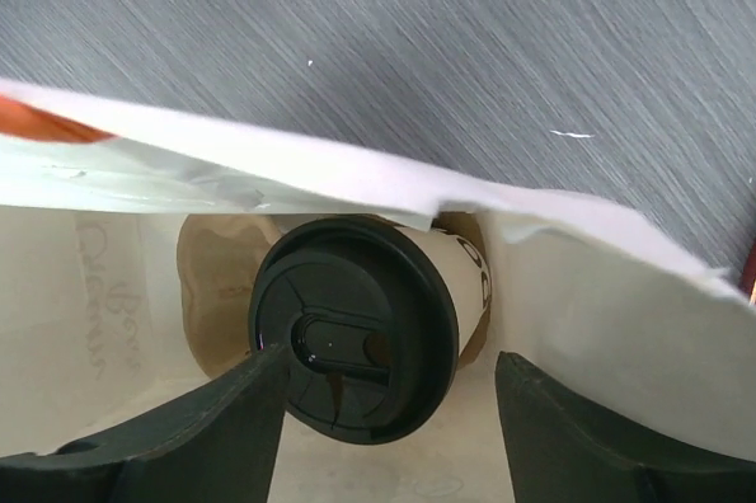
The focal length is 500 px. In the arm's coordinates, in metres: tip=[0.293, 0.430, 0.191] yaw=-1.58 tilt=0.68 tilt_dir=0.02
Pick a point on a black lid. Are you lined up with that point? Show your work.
Black lid: pixel (348, 292)
Spot straight below the gripper: (393, 342)
Offset right in the image: about -0.016 m
Offset up in the image: about 0.017 m
Image right, in the arm's axes = (cos(yaw), sin(yaw)) = (cos(-1.58), sin(-1.58)) = (-0.009, -1.000)
Image up, in the arm's axes = (-sin(yaw), cos(yaw)) = (1.000, -0.009)
Move = offset right * image right + offset up * image up = -0.016 * (-0.009, -1.000) + 0.017 * (1.000, -0.009) = (0.017, 0.016) m
New position = tip + move = (0.293, 0.430) + (0.017, 0.016) = (0.310, 0.446) m
Length of the move = sqrt(0.017^2 + 0.016^2) = 0.023 m
Lined up (within 0.02 m)? 0.023 >= 0.02, so no
